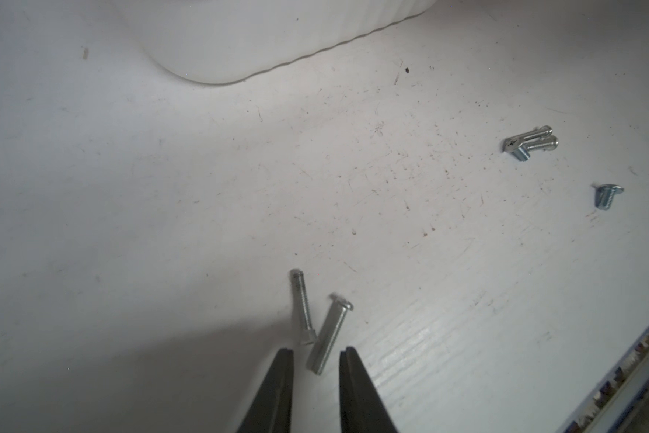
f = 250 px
Q1. How far does the hand need to go straight ahead to be even with the long screw at column 308, row 335? (in meters) Round it.
A1. 0.02 meters.

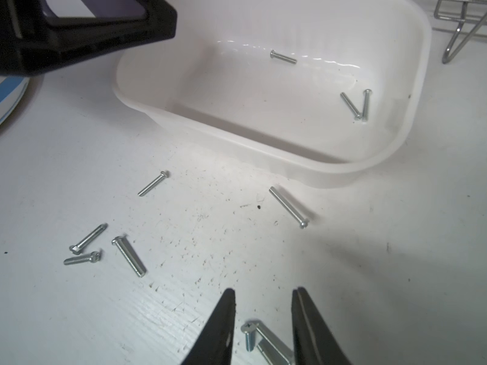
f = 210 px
Q2. How far does the hand need to go straight ahead to be even with the screw at column 76, row 248? (in meters) Round it.
A2. 0.08 meters.

